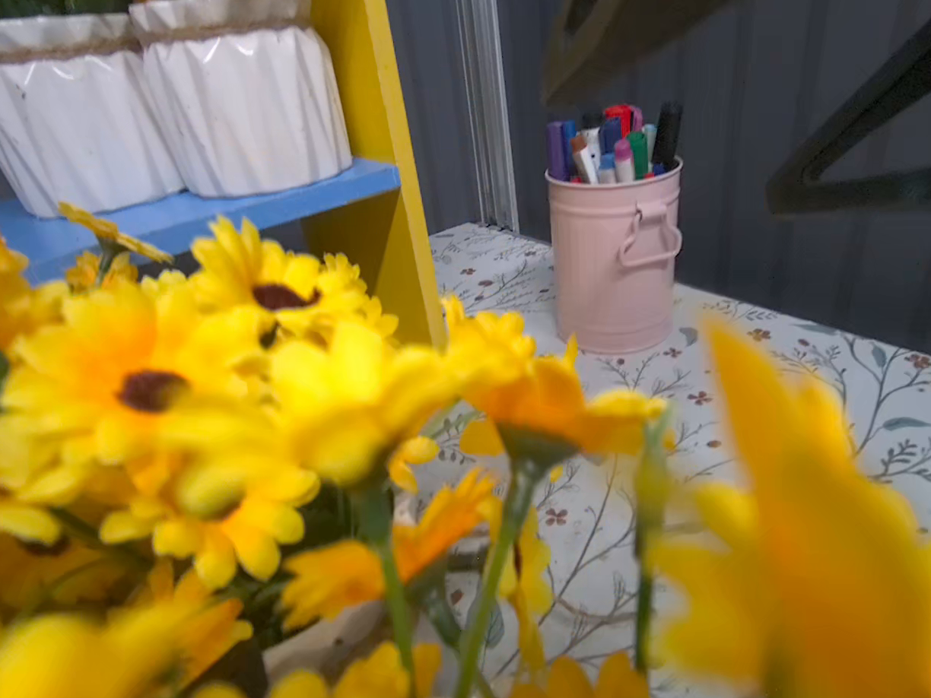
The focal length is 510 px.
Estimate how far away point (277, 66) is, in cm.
24.4
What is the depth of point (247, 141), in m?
0.250
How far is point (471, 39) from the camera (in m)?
0.615
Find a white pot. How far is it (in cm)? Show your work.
Position in the image: (237, 58)
Endpoints: (157, 109), (331, 67)
Size in the image = √((331 - 157)² + (109 - 67)²) = 179 px
Actual size ≈ 8.6 cm
Distance = focal length × actual size / size in the image = 510 × 8.6 / 179 = 24.5 cm
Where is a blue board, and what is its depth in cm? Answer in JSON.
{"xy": [172, 220], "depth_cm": 23.8}
